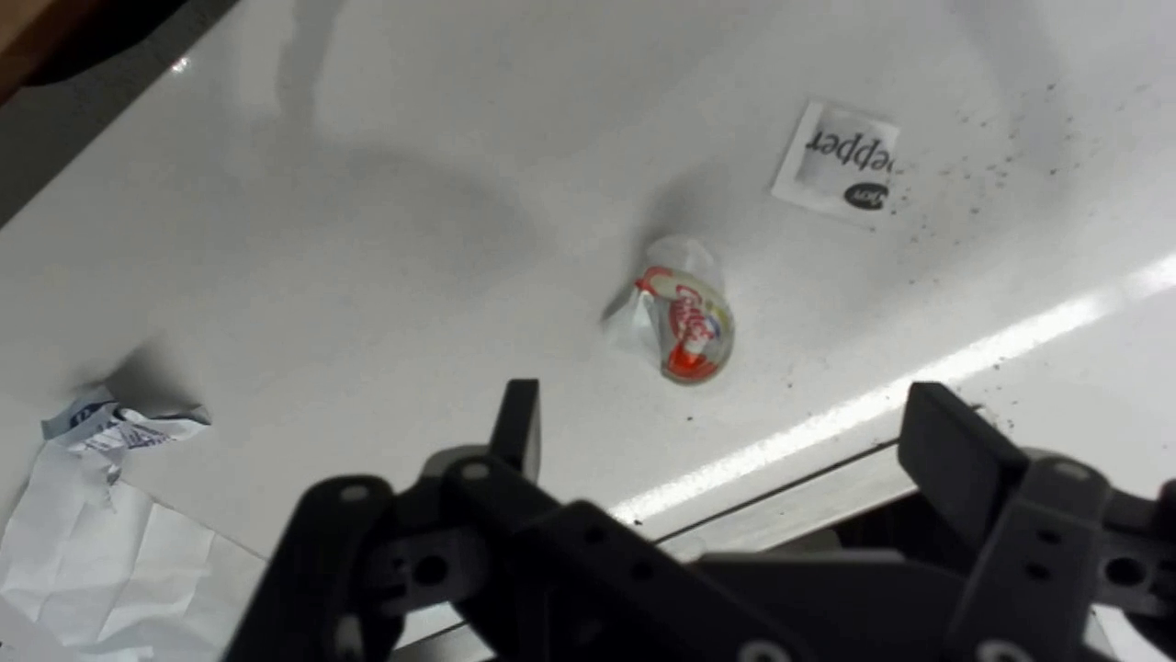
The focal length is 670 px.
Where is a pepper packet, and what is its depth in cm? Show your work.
Pixel: (839, 160)
Edges: (789, 144), (891, 180)
Apparent size = sqrt((891 - 789)^2 + (180 - 144)^2) = 108 px
Physical size: about 2.8 cm
Distance from the camera = focal length * physical size / apparent size = 670 * 2.8 / 108 = 17.4 cm
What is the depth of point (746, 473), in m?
0.21
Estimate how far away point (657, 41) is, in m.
0.17
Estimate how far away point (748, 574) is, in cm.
9.2
